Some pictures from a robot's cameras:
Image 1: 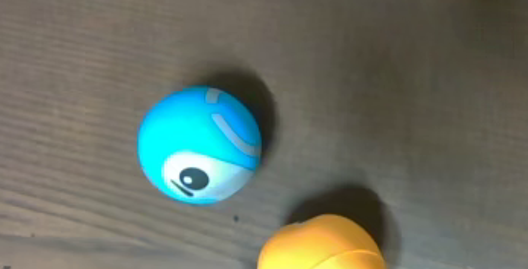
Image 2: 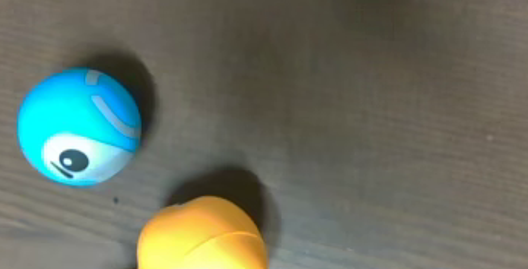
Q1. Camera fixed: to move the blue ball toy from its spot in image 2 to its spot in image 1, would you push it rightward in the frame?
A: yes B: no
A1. A

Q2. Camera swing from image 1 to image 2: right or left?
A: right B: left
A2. A

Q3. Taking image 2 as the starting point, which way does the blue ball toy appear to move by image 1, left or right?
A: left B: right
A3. B

